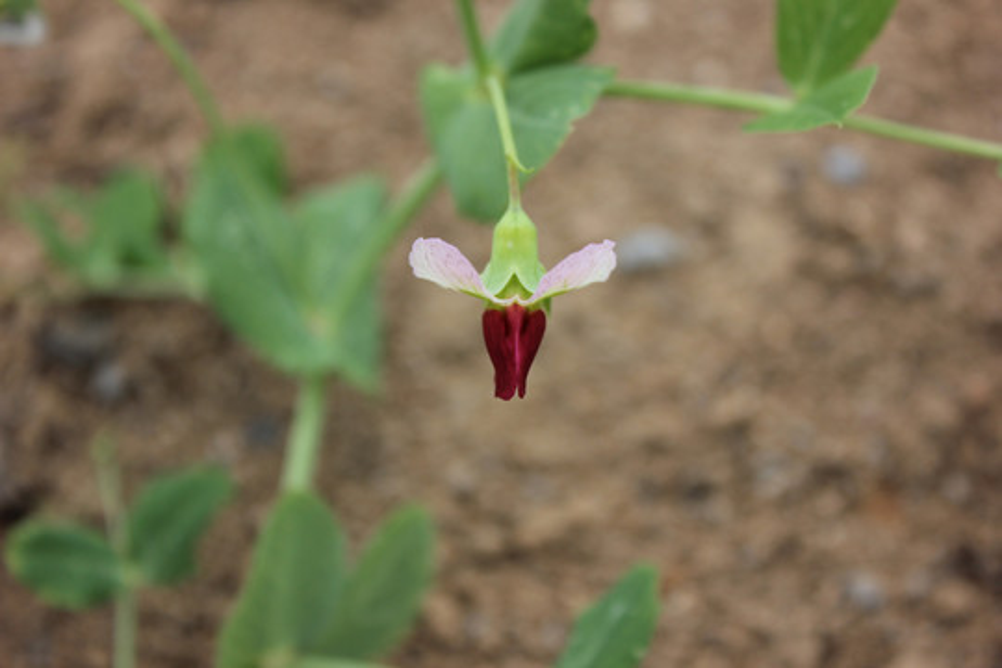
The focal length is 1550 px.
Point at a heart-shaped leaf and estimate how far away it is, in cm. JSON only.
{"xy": [292, 266], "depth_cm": 28.2}
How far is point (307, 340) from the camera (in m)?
0.28
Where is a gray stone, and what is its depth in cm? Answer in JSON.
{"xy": [650, 251], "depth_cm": 29.0}
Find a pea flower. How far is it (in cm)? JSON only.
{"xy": [513, 290], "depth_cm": 20.0}
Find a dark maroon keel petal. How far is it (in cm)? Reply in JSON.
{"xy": [513, 346], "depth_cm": 19.4}
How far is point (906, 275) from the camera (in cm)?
28.4
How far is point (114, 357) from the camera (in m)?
0.29
